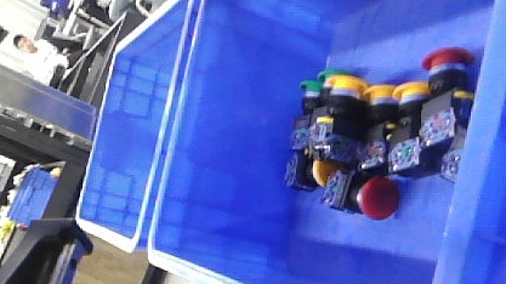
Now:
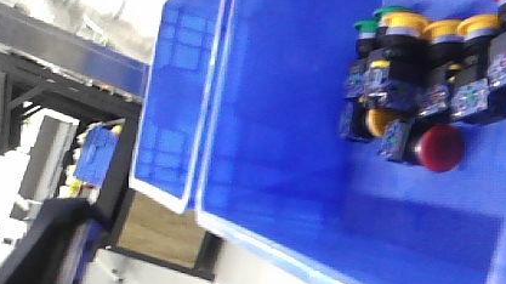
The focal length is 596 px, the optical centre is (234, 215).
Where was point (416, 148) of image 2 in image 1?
[357, 197]
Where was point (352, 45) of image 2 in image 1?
[298, 102]
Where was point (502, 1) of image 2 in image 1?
[433, 71]
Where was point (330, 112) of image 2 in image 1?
[277, 161]
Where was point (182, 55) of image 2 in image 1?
[133, 102]
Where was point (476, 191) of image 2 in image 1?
[409, 237]
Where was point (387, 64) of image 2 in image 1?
[331, 121]
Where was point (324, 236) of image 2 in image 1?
[269, 277]
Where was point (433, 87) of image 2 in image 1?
[372, 143]
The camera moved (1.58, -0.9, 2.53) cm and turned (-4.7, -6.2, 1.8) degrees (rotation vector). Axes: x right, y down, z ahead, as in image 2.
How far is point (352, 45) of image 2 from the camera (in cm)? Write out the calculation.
In image 1: (298, 102)
Lens distortion: small
With the camera's turn undone = (298, 102) rotated by (4.7, 6.2, -1.8) degrees = (362, 45)
Parallax in x = 362 - 352 = 10 px
Pixels from centre = 362 - 234 = 128 px
Depth = (focal length × move right - pixels from centre × move ahead) / parallax = (596 × 1.58 - 128 × 2.53) / 10 = (941.68 - 323.84) / 10 = 617.84 / 10 = 61.8 cm
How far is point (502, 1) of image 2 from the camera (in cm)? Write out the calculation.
In image 1: (433, 71)
Lens distortion: small
With the camera's turn undone = (433, 71) rotated by (4.7, 6.2, -1.8) degrees = (508, 3)
Parallax in x = 508 - 502 = 6 px, too small to triangulate
Depth ≈ 42.8 cm
